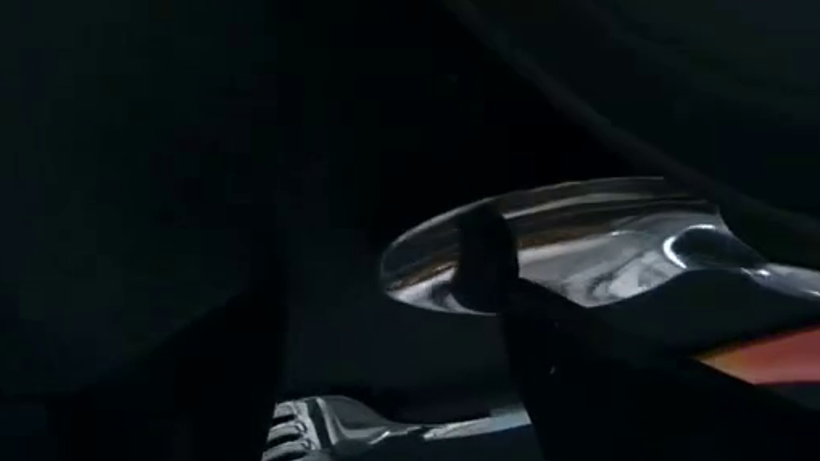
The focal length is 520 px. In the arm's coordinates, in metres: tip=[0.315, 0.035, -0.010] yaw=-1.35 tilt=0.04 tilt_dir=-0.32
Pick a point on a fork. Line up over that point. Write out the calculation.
Fork: at (327, 427)
Spot straight below the gripper: (406, 301)
Offset right in the image ≈ -0.017 m
Offset up in the image ≈ -0.036 m
Image right, in the arm's axes = (cos(yaw), sin(yaw)) = (cos(-1.35), sin(-1.35)) = (0.219, -0.976)
Image up, in the arm's axes = (-sin(yaw), cos(yaw)) = (0.976, 0.219)
Move = offset right * image right + offset up * image up = -0.017 * (0.219, -0.976) + (-0.036) * (0.976, 0.219) = (-0.039, 0.009) m
Goal = tip + move = (0.315, 0.035) + (-0.039, 0.009) = (0.276, 0.044) m
Distance to move = sqrt((-0.039)^2 + 0.009^2) = 0.040 m
Lined up to begin with (within 0.02 m)? 0.040 >= 0.02, so no
